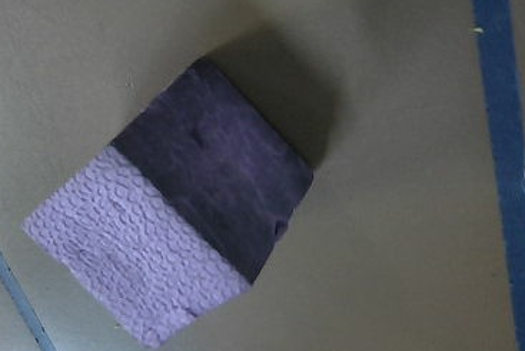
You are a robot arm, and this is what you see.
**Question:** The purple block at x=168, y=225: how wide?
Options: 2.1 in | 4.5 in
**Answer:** 2.1 in

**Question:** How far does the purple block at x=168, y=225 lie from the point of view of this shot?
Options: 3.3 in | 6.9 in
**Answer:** 6.9 in

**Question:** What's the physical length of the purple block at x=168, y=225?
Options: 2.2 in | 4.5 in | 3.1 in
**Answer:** 3.1 in

